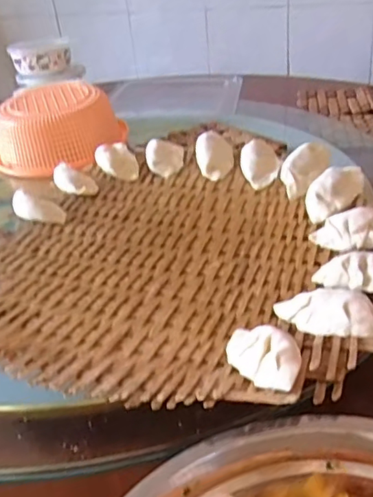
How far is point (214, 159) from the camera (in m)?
0.57
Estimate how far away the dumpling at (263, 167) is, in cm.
56.5
